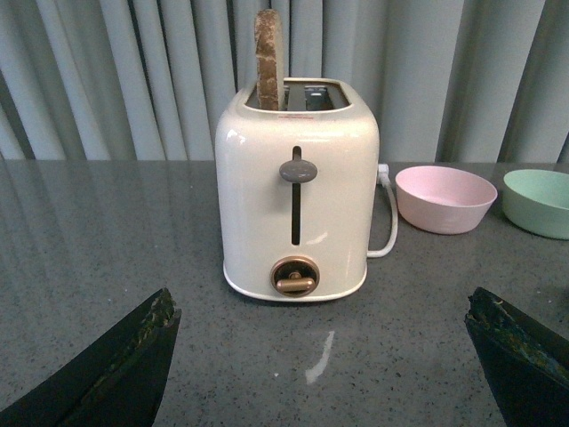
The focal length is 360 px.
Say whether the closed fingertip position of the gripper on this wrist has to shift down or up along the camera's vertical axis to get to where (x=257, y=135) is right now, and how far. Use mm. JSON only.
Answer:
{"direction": "up", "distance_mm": 78}

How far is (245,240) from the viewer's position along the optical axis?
27.5 cm

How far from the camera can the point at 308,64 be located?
52.9cm

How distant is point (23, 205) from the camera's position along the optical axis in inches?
19.05

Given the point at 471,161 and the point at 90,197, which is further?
the point at 471,161

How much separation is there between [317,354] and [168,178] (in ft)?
1.300

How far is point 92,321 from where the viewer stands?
0.973 ft

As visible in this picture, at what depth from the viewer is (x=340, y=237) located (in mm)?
272

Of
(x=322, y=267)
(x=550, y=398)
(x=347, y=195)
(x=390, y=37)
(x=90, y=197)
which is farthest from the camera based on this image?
(x=390, y=37)

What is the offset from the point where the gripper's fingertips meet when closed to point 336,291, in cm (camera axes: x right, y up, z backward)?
(3.5, -4.0, -19.7)

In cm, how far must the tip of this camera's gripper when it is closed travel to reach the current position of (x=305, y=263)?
17.1

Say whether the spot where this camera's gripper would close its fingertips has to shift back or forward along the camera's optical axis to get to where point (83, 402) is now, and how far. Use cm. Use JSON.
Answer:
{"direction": "back", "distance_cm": 4.0}

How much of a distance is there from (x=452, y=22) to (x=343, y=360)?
1.609ft

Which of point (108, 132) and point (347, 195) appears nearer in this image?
point (347, 195)

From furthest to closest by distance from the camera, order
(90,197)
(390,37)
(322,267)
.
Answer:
(390,37) → (90,197) → (322,267)

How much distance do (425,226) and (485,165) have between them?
0.284m

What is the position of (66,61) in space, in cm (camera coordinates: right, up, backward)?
(-33.7, 24.2, -54.3)

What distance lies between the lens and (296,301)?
1.041ft

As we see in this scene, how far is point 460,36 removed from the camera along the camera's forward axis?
1.740ft

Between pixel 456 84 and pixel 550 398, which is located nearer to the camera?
pixel 550 398

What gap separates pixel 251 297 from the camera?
32.4 centimetres

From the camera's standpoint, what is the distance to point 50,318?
0.301 metres

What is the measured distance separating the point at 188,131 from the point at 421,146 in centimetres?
40.0

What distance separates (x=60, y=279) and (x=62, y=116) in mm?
398

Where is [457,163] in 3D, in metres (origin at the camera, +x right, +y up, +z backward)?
(0.307, 0.098, -0.625)

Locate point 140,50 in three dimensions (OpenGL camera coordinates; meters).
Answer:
(-0.219, 0.258, -0.539)

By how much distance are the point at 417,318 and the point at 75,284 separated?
0.317 metres
